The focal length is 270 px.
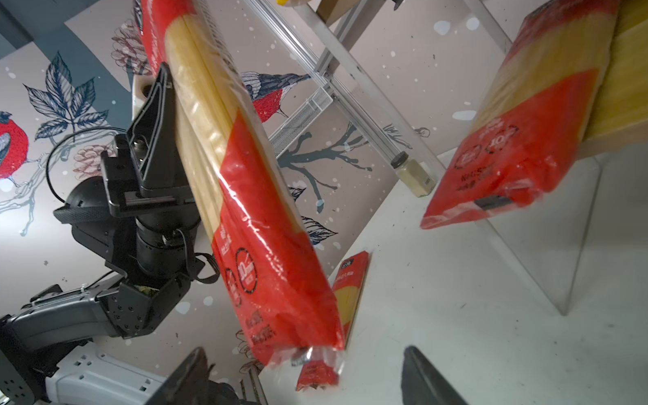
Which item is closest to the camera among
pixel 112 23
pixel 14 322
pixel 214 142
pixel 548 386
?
pixel 214 142

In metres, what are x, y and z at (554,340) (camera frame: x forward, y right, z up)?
(0.262, 0.207, -0.117)

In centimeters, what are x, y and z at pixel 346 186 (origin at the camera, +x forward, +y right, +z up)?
(89.2, 6.8, 4.9)

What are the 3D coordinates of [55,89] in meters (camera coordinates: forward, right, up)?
(0.635, -0.668, 0.264)

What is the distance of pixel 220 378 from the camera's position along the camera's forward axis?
0.69 m

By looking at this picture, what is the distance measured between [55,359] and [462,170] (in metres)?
0.54

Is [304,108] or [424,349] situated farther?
[304,108]

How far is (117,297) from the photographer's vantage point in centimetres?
27.2

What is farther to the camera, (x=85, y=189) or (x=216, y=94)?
(x=85, y=189)

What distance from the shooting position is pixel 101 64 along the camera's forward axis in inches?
26.77

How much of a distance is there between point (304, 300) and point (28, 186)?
833 millimetres

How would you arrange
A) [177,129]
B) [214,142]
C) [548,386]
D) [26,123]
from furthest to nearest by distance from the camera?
[26,123]
[548,386]
[177,129]
[214,142]

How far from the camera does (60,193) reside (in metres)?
0.61

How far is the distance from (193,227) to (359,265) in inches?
16.90

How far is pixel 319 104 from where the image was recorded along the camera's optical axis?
0.80 m

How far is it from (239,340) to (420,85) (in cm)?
78.6

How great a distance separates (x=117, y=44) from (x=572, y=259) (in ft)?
3.32

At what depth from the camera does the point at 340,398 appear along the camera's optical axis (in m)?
0.40

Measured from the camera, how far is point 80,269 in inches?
23.84

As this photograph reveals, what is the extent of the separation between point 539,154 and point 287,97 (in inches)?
31.45

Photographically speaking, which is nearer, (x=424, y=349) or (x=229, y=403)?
(x=424, y=349)

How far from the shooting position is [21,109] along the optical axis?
60.4cm

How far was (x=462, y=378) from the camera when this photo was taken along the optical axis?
0.30 metres
